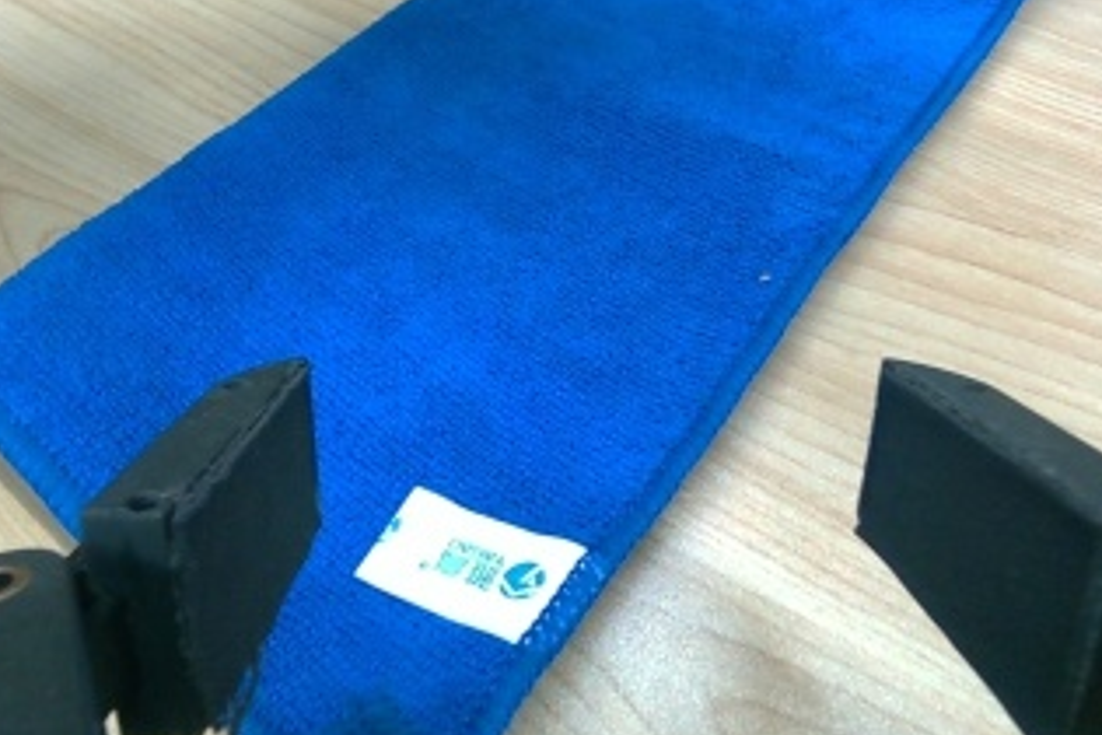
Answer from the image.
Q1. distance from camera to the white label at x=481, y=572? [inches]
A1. Roughly 5.5 in

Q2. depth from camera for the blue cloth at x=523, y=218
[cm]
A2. Roughly 18.6 cm

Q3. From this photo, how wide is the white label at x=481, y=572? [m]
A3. Roughly 0.019 m

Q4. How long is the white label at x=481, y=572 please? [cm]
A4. Roughly 3.4 cm

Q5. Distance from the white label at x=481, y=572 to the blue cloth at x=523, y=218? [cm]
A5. Roughly 8.7 cm

